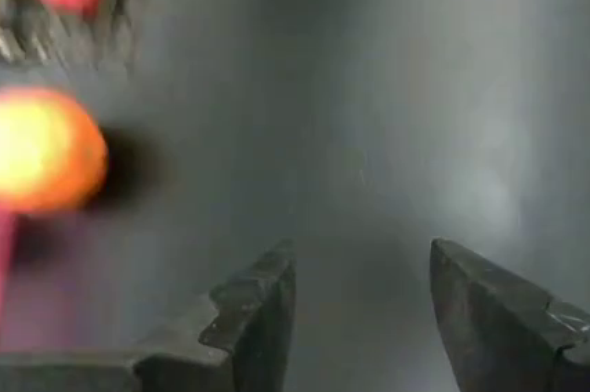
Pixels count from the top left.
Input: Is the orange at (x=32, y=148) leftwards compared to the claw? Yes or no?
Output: Yes
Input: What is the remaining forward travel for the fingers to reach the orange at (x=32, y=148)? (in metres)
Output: 0.142 metres
